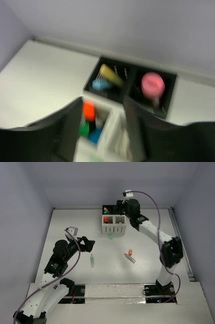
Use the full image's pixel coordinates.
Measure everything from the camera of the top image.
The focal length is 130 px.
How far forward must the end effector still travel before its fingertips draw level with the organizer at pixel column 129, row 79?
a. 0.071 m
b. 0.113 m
b
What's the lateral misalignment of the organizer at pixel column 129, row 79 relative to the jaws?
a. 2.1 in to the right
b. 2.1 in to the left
a
